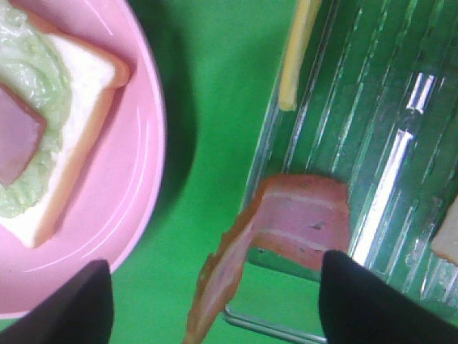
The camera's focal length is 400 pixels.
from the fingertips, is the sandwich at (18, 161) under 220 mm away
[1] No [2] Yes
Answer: 2
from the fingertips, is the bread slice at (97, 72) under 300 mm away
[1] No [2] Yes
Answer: 2
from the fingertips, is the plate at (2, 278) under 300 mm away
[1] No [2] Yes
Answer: 2
